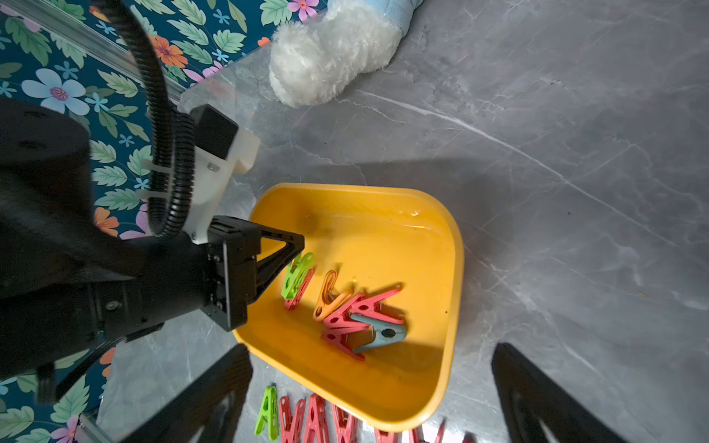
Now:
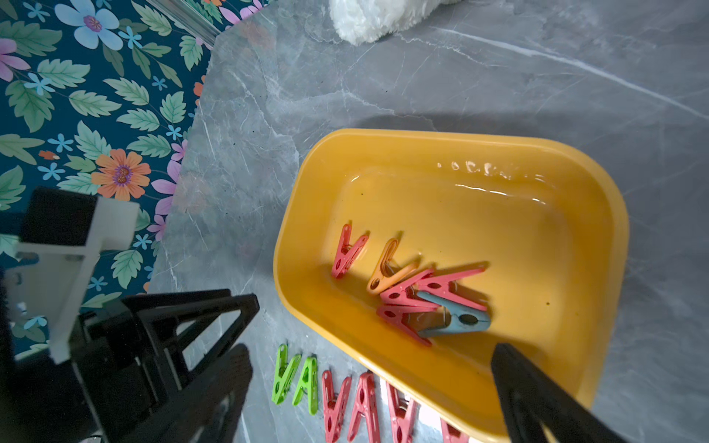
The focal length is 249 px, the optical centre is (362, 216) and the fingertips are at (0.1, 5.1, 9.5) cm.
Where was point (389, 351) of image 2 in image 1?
[329, 370]
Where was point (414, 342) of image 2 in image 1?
[350, 358]
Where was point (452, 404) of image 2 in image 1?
[377, 409]
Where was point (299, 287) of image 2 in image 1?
[256, 324]
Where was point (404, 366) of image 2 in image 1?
[340, 382]
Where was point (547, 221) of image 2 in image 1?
[438, 246]
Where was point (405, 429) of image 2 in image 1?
[347, 437]
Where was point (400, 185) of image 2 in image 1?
[336, 224]
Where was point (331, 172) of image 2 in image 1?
[279, 217]
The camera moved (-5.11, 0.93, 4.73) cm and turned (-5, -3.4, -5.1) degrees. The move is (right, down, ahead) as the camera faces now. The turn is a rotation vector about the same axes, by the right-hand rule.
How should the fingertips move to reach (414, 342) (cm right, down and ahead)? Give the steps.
Match in image 1: (350, 358)
Lens distortion: small
Corrected for the turn = (350, 358) rotated by (5, 3.4, 5.1) degrees = (354, 329)
Shift in x = 354 - 414 = -60 px
Pixels from centre = 354 - 362 = -8 px
Depth = (focal length · move right - pixels from centre · move ahead) / shift = (249 · (-5.11) - (-8) · 4.73) / (-60) = (-1272.39 - (-37.84)) / (-60) = -1234.55 / (-60) = 20.6 cm
Right of the camera ≈ 4.3 cm
Down from the camera ≈ 9.6 cm
From the fingertips = (right, down, depth) - fingertips = (4.3, 9.6, 20.6) - (0.1, 5.1, 9.5) = (4.2, 4.5, 11.1) cm
Between the fingers? no
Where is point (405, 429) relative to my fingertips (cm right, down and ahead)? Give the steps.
Match in image 1: (347, 437)
Lens distortion: small
Corrected for the turn = (347, 437) rotated by (5, 3.4, 5.1) degrees = (345, 399)
Shift in x = 345 - 405 = -60 px
Pixels from centre = 345 - 362 = -17 px
Depth = (focal length · move right - pixels from centre · move ahead) / shift = (249 · (-5.11) - (-17) · 4.73) / (-60) = (-1272.39 - (-80.41)) / (-60) = -1191.98 / (-60) = 19.9 cm
Right of the camera ≈ 3.4 cm
Down from the camera ≈ 15.9 cm
From the fingertips = (right, down, depth) - fingertips = (3.4, 15.9, 19.9) - (0.1, 5.1, 9.5) = (3.3, 10.8, 10.4) cm
Between the fingers? no
